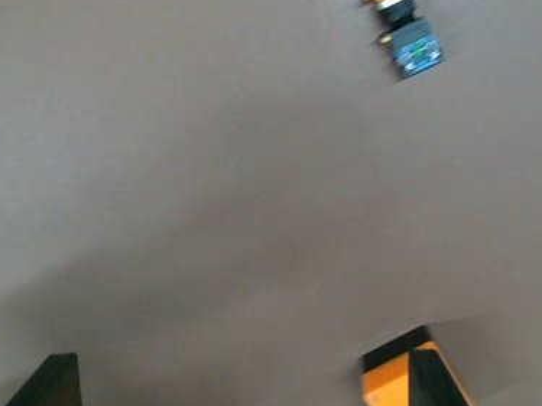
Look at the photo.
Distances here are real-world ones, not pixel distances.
The point at (428, 217) and the point at (192, 405) are thirty centimetres apart.
Between the point at (428, 217) and the point at (192, 405), the nearer to the camera turns out to be the point at (428, 217).
Checking the point at (122, 403) against the point at (85, 111), the one with less depth is the point at (85, 111).
The depth of the point at (55, 250) is fifty-six centimetres.
From the viewpoint of this photo, the point at (286, 341) is fifty-six centimetres away.
Along the camera's viewing axis, the point at (456, 305) is fifty-three centimetres out.
